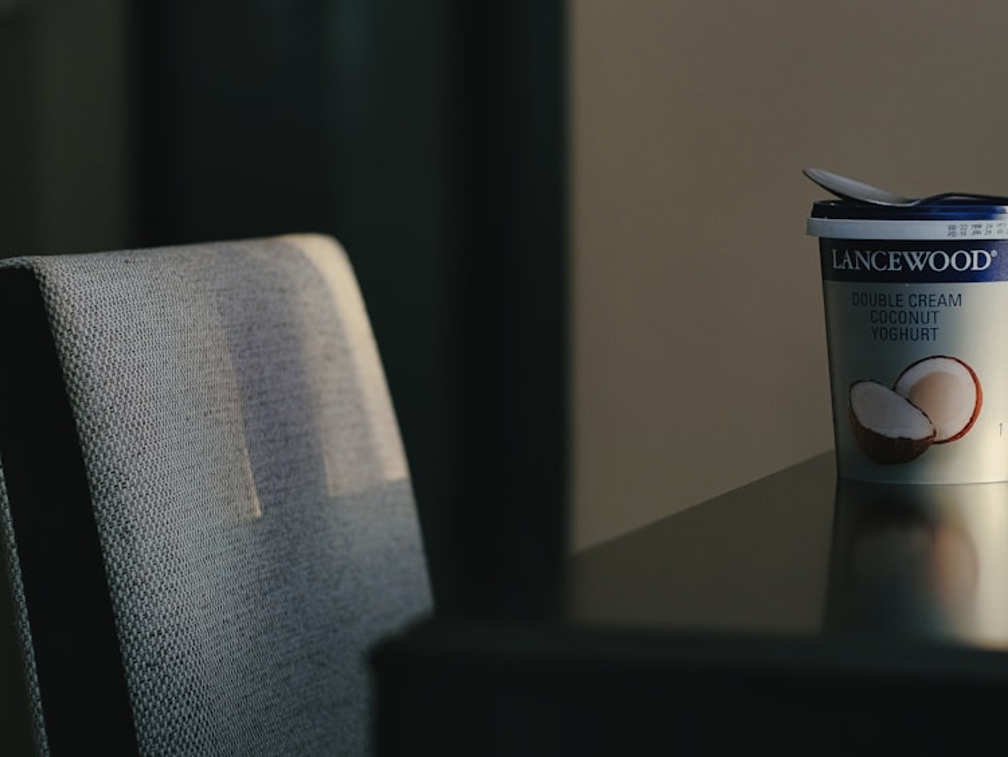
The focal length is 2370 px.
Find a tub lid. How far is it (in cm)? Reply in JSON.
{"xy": [934, 221], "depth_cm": 108.7}
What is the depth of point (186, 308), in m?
1.197
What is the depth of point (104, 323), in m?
1.136
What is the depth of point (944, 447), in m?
1.094
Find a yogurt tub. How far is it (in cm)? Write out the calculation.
Pixel: (933, 338)
Endpoints: (933, 203), (936, 483)
Apparent span = sqrt((936 - 933)^2 + (483 - 203)^2) = 280 px
True span ≈ 13.0 cm
Depth = focal length * true span / apparent span = 2370 * 13.0 / 280 = 110.0 cm
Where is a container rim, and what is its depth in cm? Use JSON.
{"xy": [934, 229], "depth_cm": 108.7}
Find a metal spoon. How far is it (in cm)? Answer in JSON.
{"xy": [901, 201], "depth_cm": 111.7}
